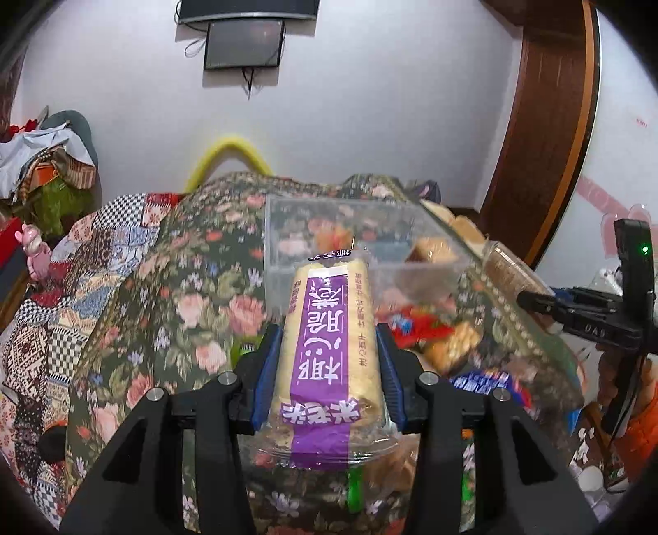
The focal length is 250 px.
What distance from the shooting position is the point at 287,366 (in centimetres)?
9.1

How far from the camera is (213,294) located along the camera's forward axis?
11.38 inches

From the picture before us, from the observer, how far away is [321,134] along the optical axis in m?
1.353

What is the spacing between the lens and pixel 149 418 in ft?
0.160

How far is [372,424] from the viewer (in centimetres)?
7.6

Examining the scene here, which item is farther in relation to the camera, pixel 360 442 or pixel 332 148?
pixel 332 148

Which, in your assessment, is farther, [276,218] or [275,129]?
[275,129]

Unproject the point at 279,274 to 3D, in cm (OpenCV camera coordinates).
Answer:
(-4.7, 0.7, 23.2)

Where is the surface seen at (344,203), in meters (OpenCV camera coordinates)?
(0.022, -0.094, 0.370)

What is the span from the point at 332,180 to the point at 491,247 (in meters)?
1.472

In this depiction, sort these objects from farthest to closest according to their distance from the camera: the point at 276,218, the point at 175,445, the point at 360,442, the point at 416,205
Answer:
the point at 416,205 → the point at 276,218 → the point at 360,442 → the point at 175,445

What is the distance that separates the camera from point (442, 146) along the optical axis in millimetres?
1619

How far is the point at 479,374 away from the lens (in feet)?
0.628

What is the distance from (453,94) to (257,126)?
1.374m

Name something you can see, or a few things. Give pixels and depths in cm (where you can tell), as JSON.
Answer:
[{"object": "roll pack", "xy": [325, 350], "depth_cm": 9.4}, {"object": "doll", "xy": [35, 251]}]

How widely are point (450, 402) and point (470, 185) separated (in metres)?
2.378

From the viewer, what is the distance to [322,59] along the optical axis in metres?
1.048

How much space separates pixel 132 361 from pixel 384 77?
1.686m
